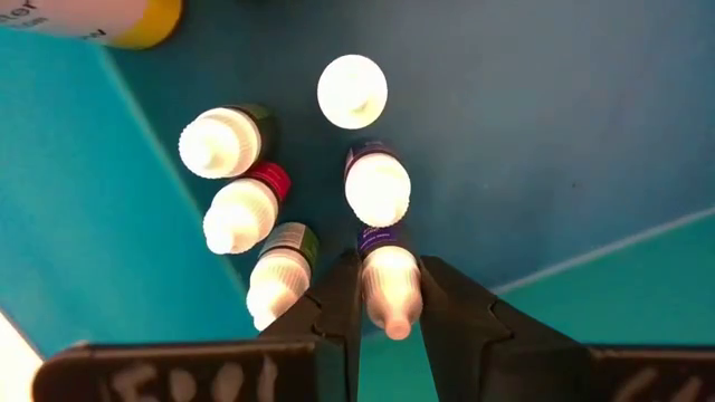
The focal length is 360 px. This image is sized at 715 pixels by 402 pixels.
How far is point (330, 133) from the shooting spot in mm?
125

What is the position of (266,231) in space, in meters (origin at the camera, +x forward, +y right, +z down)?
(0.099, -0.026, 0.007)

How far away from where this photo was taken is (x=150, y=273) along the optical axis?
0.458 ft

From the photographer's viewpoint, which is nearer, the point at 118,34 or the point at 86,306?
the point at 118,34

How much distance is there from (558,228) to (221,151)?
124 mm

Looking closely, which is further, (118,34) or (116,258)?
(116,258)

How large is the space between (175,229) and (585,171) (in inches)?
6.04

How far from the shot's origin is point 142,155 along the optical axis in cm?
12.5

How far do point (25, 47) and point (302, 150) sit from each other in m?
0.092

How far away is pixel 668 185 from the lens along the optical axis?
0.443ft

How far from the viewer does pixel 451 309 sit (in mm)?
72

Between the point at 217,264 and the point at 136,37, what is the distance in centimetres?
8.0

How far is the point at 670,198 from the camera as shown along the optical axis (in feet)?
0.448

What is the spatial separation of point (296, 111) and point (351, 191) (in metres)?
0.045

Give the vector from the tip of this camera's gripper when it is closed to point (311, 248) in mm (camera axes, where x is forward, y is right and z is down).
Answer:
(13, -27, -4)

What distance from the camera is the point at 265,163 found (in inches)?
4.69

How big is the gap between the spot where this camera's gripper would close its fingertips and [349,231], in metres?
0.032

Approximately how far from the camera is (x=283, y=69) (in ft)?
0.388

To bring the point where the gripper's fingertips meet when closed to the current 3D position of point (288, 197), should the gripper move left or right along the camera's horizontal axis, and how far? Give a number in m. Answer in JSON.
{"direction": "left", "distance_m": 0.036}

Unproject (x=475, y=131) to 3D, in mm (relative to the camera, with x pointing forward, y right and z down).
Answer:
(127, 40, -26)

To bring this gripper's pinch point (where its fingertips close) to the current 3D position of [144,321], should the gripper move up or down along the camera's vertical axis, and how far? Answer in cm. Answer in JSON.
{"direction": "down", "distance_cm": 2.8}

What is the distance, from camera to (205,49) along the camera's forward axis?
4.55 inches

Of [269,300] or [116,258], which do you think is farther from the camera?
[116,258]

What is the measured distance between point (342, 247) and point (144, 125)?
8.1 centimetres

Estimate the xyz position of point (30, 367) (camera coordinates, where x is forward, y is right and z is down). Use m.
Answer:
(0.151, -0.139, 0.069)
